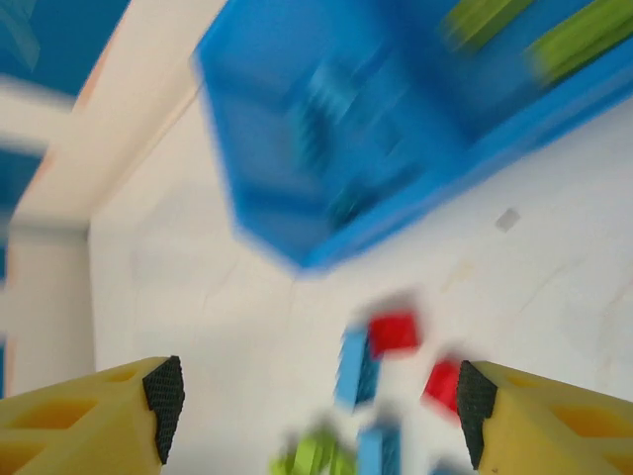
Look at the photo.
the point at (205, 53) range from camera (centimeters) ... 36.6
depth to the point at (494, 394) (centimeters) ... 7.5
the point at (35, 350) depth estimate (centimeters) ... 75.8
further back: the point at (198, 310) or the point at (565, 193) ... point at (198, 310)
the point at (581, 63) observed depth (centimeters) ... 24.3
